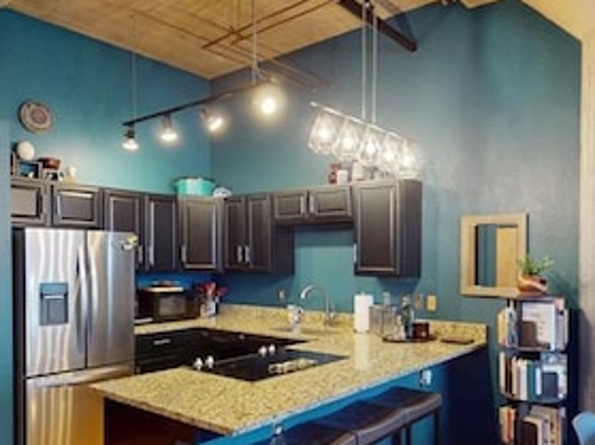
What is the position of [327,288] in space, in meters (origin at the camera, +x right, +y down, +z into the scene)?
(0.29, 0.60, 4.43)

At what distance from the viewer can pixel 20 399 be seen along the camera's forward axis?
3.49 metres

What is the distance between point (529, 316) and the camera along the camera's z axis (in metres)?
2.81

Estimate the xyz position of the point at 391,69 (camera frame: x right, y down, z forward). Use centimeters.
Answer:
(79, -122, 416)

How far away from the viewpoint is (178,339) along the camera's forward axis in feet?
14.3

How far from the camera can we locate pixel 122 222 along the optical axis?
4.51 metres

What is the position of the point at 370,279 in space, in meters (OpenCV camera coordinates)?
(0.62, 0.49, 4.12)

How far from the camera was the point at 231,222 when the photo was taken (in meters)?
4.85

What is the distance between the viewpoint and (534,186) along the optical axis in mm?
3369

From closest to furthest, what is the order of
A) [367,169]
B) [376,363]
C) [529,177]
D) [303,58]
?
1. [376,363]
2. [529,177]
3. [367,169]
4. [303,58]

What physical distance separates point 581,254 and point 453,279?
96 centimetres

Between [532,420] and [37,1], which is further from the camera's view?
[37,1]

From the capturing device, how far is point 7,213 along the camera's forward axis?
3593mm

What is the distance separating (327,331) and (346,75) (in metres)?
2.18

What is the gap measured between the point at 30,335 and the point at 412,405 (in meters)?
2.54

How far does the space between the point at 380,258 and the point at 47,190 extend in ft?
8.25

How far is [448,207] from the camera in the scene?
3.75m

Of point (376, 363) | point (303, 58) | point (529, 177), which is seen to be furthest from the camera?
point (303, 58)

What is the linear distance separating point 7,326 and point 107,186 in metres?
1.58

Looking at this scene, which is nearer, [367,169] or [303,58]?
[367,169]

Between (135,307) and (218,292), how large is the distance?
1.02 m

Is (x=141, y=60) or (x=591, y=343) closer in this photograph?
(x=591, y=343)

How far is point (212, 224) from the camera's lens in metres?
4.88
